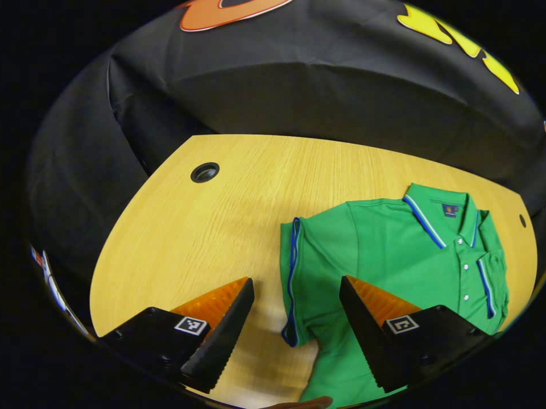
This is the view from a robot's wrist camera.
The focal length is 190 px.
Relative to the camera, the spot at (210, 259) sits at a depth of 20.0 cm.
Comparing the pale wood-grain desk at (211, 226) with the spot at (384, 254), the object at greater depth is the pale wood-grain desk at (211, 226).
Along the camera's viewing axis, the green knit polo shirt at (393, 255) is 17.0 cm out.
